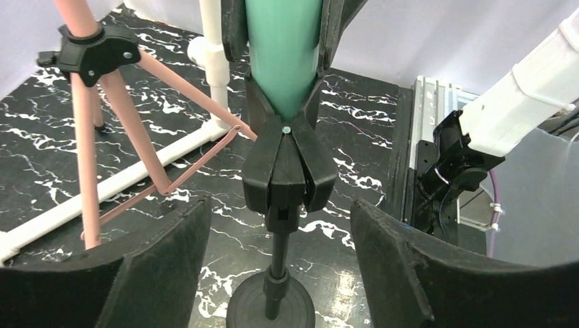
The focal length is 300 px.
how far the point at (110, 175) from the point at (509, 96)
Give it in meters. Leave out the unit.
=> 0.548
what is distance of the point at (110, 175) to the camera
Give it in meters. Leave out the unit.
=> 0.463
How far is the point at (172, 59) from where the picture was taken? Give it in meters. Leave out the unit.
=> 0.628
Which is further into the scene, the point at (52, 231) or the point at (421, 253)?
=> point at (52, 231)
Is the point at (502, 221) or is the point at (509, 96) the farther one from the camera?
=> point at (502, 221)
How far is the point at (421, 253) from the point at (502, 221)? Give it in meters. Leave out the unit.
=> 0.518
